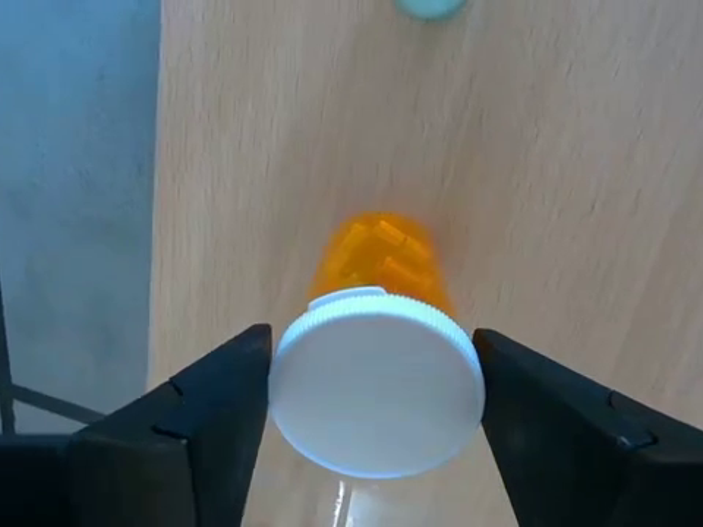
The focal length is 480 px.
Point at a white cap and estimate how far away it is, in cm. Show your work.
Position in the image: (375, 374)
Edges: (270, 382), (482, 382)
Size in pixels = 482 - 270 = 212 px
True size ≈ 4.2 cm
Depth = focal length · true size / size in pixels = 480 · 4.2 / 212 = 9.5 cm
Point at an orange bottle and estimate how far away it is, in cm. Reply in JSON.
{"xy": [378, 251], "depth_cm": 15.0}
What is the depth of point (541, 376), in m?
0.078
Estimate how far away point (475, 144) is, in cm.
14.6
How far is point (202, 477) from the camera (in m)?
0.064
